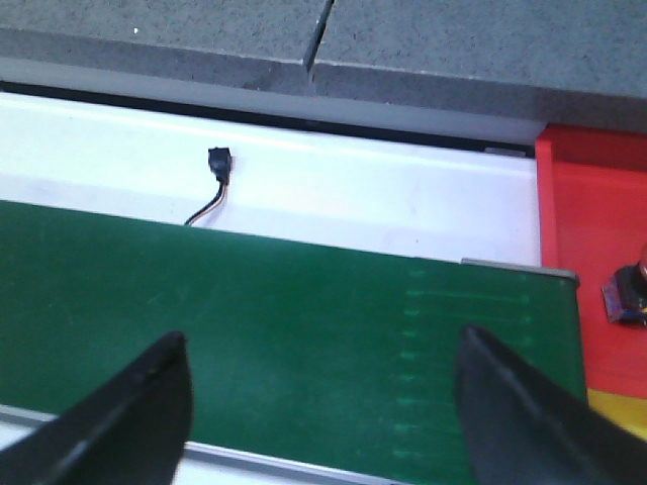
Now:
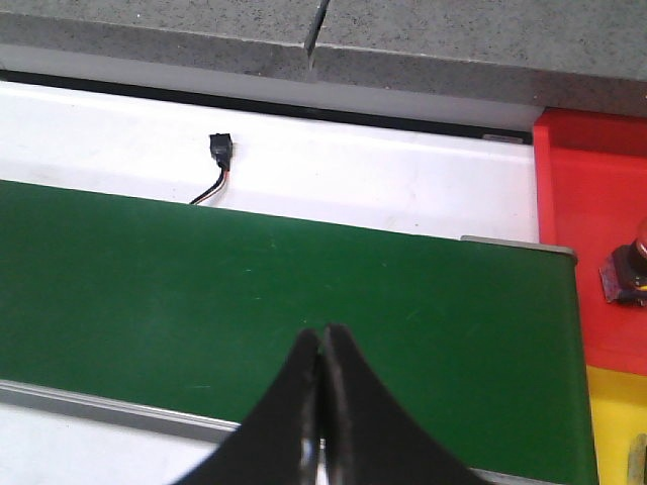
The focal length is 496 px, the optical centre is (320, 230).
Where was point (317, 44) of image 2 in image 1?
[316, 61]
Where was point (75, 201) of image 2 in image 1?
[73, 223]
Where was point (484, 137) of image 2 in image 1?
[486, 151]
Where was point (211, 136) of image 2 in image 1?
[210, 151]
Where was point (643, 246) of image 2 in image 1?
[646, 269]
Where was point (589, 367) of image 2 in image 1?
[590, 390]
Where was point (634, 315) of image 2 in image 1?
[636, 336]
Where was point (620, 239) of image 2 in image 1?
[623, 258]
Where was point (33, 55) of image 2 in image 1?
[30, 67]
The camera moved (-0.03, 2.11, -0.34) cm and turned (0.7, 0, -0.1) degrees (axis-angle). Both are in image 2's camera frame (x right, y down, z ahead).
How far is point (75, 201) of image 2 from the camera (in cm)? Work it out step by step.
Match in image 1: (73, 223)
Lens distortion: small
Corrected for the turn = (73, 223) rotated by (-0.7, 0, 0.1) degrees = (73, 229)
Parallax in y = 229 - 201 = 28 px
Pixels from centre = 229 - 230 = -1 px
Depth = (focal length * move down - pixels from centre * move ahead) / parallax = (496 * 2.11 - (-1) * (-0.34)) / 28 = (1046.56 - 0.34) / 28 = 1046.22 / 28 = 37.4 cm
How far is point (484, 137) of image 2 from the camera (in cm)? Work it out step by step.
Match in image 1: (486, 151)
Lens distortion: small
Corrected for the turn = (486, 151) rotated by (-0.7, 0, 0.1) degrees = (486, 157)
Parallax in y = 157 - 137 = 20 px
Pixels from centre = 157 - 230 = -73 px
Depth = (focal length * move down - pixels from centre * move ahead) / parallax = (496 * 2.11 - (-73) * (-0.34)) / 20 = (1046.56 - 24.82) / 20 = 1021.74 / 20 = 51.1 cm
